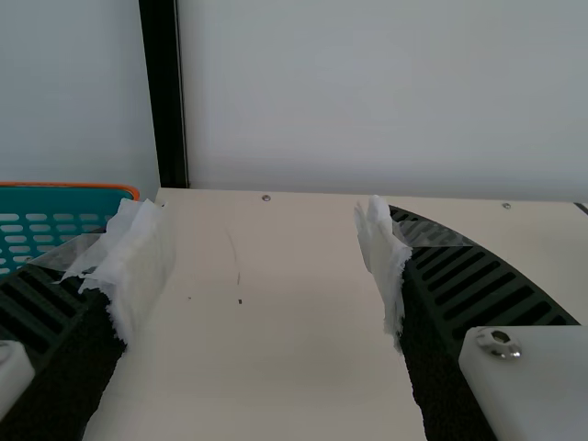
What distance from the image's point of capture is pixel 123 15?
18.28 inches

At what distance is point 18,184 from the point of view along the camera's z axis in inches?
18.42

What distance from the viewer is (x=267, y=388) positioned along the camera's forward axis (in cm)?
35.7

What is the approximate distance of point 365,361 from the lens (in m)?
0.391

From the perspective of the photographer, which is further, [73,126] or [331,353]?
[73,126]

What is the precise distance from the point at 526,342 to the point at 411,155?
604mm

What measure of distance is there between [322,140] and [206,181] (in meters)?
0.215

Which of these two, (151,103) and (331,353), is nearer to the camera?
(331,353)

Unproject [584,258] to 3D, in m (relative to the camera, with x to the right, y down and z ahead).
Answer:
(0.460, 0.070, 0.562)

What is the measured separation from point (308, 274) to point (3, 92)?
0.509m

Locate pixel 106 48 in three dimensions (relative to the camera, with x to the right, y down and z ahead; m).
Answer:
(-0.259, -0.229, 0.488)

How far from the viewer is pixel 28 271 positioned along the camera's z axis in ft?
0.292

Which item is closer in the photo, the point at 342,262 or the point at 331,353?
the point at 331,353

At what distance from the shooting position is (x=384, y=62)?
0.532 meters

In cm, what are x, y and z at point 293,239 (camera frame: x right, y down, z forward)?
(-0.1, 3.6, 52.2)

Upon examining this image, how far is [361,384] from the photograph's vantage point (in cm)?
37.1

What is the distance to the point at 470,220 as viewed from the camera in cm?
60.7

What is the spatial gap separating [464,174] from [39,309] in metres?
0.700

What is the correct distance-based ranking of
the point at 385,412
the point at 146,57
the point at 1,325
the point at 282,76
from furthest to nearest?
1. the point at 282,76
2. the point at 146,57
3. the point at 385,412
4. the point at 1,325

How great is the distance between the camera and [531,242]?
0.578 m

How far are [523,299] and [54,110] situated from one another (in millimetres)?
639

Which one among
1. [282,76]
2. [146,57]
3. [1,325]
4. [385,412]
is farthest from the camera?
[282,76]

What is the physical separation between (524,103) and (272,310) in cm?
52.8
